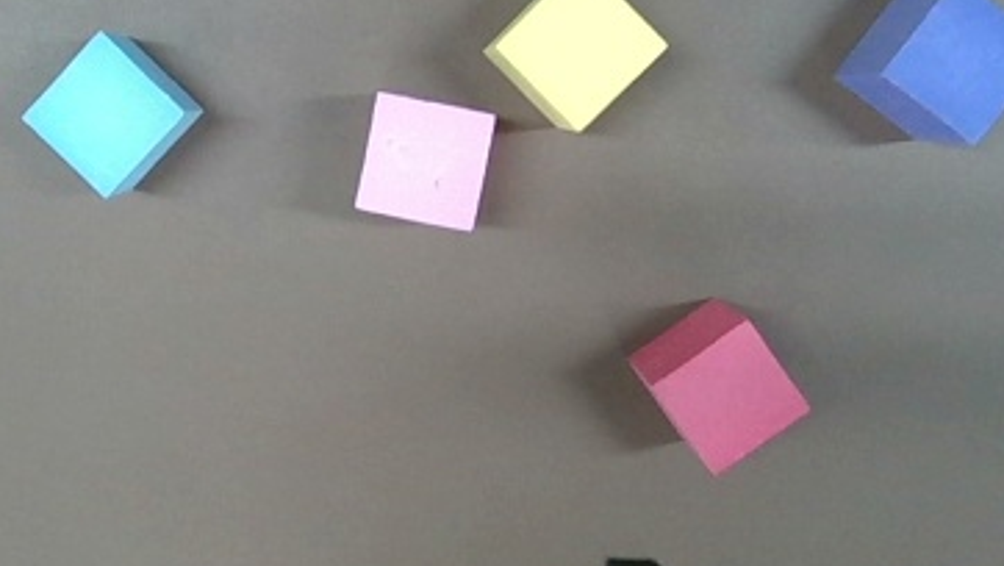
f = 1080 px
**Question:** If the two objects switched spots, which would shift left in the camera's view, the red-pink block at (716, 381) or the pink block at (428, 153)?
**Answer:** the red-pink block

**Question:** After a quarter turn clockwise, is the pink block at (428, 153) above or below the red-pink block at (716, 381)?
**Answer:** above

